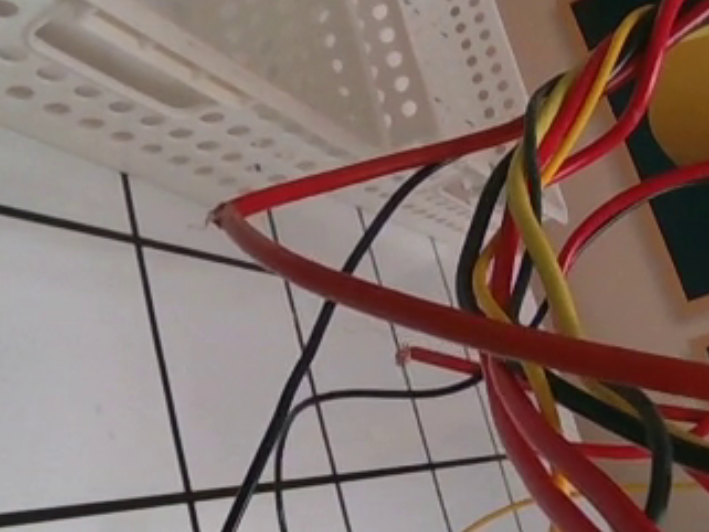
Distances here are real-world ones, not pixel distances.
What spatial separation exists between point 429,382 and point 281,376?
5.92 inches

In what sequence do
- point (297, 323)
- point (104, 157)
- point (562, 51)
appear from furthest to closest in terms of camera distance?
point (562, 51)
point (297, 323)
point (104, 157)

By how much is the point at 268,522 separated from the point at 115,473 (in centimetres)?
7.9

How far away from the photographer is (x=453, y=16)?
674mm

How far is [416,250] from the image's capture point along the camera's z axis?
574 millimetres

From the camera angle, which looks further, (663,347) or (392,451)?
(663,347)

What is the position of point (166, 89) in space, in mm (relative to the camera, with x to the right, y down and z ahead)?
(-62, -58, 287)

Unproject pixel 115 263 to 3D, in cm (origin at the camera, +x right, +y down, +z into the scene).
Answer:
(-8.8, -0.1, 32.0)

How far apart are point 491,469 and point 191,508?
0.281 m

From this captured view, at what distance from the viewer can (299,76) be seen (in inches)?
15.65

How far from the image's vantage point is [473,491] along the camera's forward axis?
512mm

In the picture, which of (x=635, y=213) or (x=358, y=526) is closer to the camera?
(x=358, y=526)

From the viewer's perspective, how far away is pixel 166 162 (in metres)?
0.337

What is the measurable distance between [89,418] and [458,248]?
0.401 m

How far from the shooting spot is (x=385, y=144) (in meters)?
0.363

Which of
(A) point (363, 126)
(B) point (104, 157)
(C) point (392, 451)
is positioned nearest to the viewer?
(B) point (104, 157)

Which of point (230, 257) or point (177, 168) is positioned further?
point (230, 257)

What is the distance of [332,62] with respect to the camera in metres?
0.388

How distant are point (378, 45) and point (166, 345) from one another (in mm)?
214

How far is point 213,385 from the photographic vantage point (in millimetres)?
342

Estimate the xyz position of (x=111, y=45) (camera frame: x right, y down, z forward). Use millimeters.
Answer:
(-68, -62, 245)

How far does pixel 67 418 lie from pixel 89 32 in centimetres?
11.9

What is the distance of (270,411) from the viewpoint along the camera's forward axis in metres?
0.368
